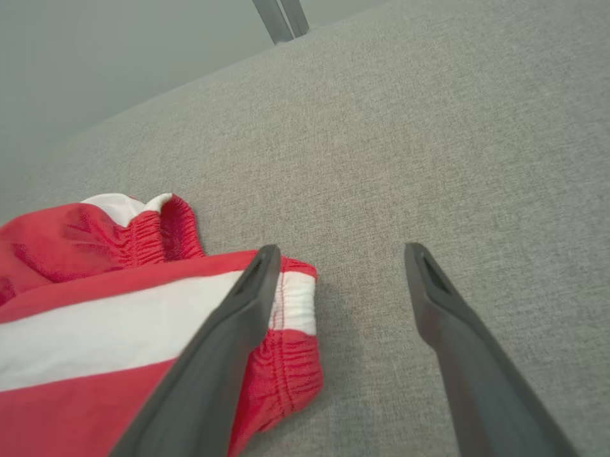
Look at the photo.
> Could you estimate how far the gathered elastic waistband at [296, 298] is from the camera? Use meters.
It's roughly 0.13 m from the lens.
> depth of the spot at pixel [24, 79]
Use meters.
Around 0.64 m.
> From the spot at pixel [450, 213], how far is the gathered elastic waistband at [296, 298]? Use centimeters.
The distance is about 9 cm.
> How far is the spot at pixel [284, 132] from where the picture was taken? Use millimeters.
That's 232 mm.
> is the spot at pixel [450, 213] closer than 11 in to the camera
Yes
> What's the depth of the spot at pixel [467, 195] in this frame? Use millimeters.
The spot at pixel [467, 195] sits about 154 mm away.
